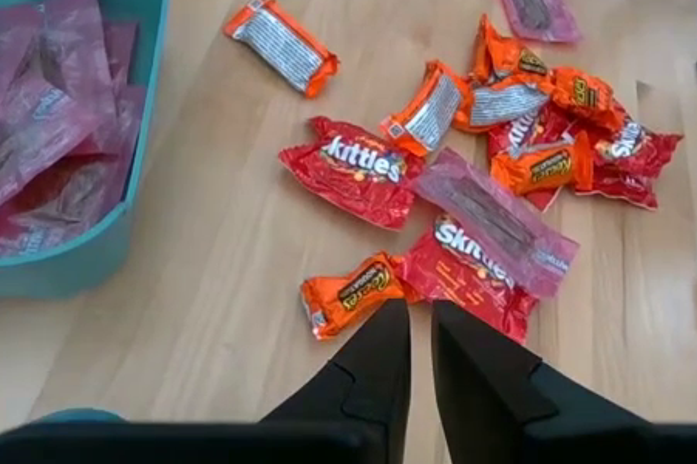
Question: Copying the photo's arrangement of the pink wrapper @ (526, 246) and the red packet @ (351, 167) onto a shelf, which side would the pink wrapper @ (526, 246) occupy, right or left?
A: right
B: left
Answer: A: right

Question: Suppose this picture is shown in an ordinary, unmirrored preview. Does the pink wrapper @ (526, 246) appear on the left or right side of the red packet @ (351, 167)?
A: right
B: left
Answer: A: right

